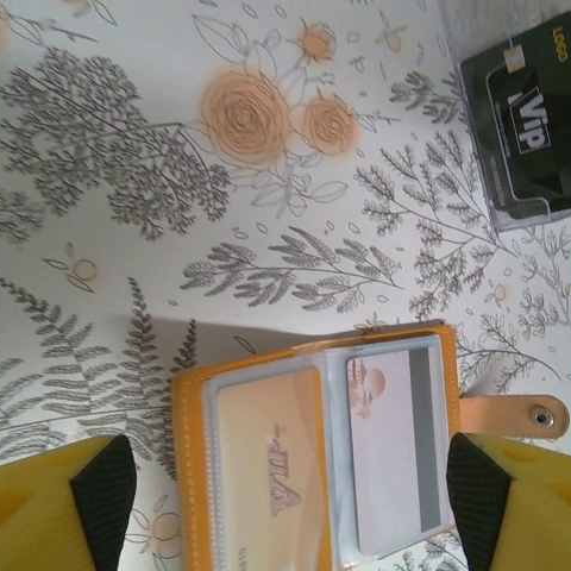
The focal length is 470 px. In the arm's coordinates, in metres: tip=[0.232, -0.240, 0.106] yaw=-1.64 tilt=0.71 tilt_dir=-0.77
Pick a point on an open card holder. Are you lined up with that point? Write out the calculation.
Open card holder: pixel (190, 477)
Where the gripper would land, going straight down: (181, 400)
Offset right in the picture: about 0.003 m
Offset up in the picture: about -0.026 m
Picture right, in the arm's axes = (cos(yaw), sin(yaw)) = (cos(-1.64), sin(-1.64)) = (-0.069, -0.998)
Picture up, in the arm's axes = (-sin(yaw), cos(yaw)) = (0.998, -0.069)
Move = offset right * picture right + offset up * picture up = 0.003 * (-0.069, -0.998) + (-0.026) * (0.998, -0.069) = (-0.026, -0.001) m
Target = tip + move = (0.232, -0.240) + (-0.026, -0.001) = (0.206, -0.241) m
Length of the move = sqrt((-0.026)^2 + (-0.001)^2) = 0.026 m
Lined up (within 0.02 m)? 0.026 >= 0.02, so no
